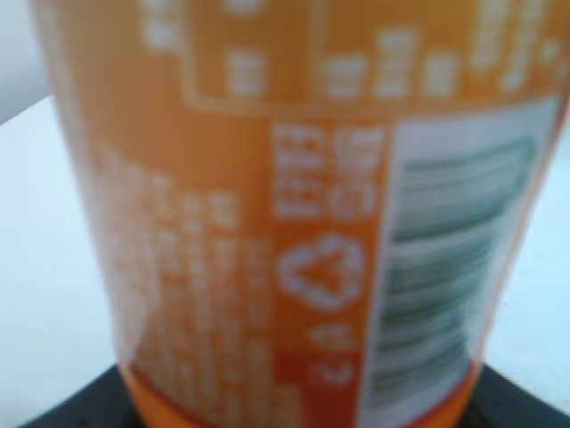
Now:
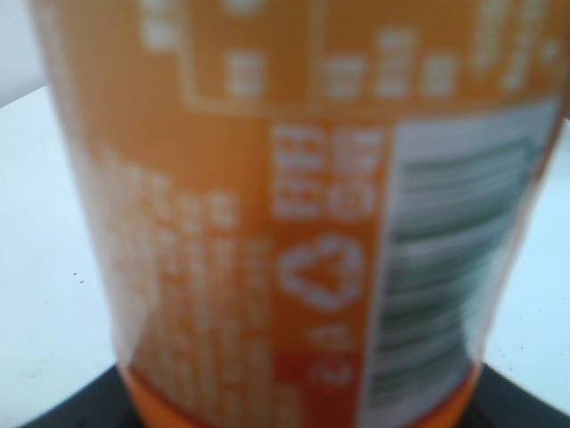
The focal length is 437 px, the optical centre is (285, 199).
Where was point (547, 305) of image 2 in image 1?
out of view
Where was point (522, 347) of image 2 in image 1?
out of view
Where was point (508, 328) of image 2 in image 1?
out of view
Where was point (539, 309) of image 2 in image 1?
out of view
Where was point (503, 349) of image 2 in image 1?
out of view
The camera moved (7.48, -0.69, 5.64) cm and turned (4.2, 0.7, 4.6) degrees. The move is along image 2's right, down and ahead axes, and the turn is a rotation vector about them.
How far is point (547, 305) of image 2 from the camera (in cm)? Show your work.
Same point in image 1: out of view, so can't triangulate
Depth by eye ≈ 22.2 cm
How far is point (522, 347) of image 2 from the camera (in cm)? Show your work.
Same point in image 1: out of view, so can't triangulate
Depth by eye ≈ 20.0 cm
